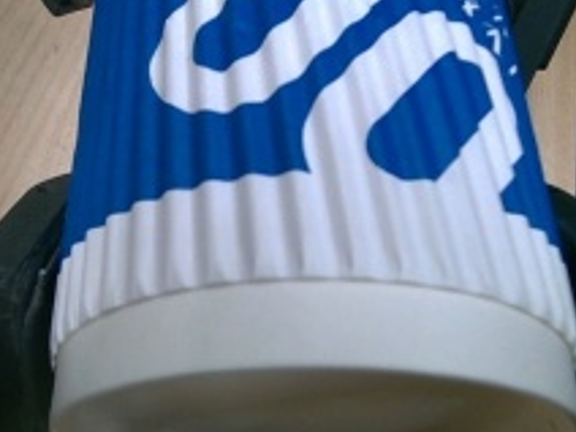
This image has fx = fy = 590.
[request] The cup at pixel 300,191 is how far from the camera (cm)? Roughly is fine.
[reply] 5cm.
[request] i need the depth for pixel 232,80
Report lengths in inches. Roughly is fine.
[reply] Roughly 2in.
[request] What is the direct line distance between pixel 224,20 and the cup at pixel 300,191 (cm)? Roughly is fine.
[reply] roughly 2cm
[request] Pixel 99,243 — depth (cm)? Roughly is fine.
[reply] The camera is 6cm from pixel 99,243.
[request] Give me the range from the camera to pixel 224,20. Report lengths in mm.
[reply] It's roughly 61mm from the lens.
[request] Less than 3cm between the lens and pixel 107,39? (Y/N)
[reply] N.
